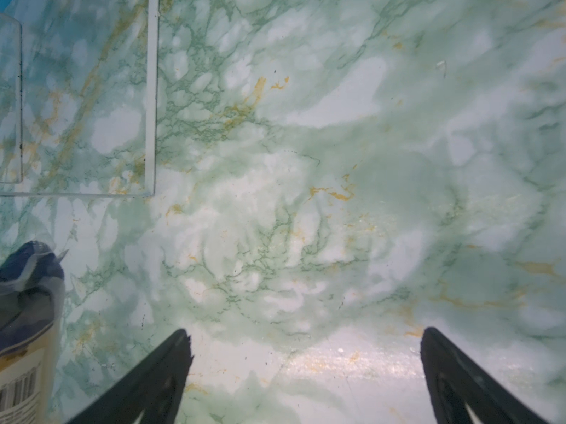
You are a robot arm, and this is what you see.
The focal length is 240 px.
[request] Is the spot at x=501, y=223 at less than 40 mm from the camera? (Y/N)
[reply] N
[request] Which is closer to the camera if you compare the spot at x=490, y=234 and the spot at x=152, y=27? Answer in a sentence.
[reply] The spot at x=490, y=234 and the spot at x=152, y=27 differ in depth, and the closer of them is the spot at x=490, y=234.
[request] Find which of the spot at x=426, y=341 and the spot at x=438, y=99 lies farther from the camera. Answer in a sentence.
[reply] From the camera's viewpoint, the farther of the spot at x=426, y=341 and the spot at x=438, y=99 is the spot at x=438, y=99.
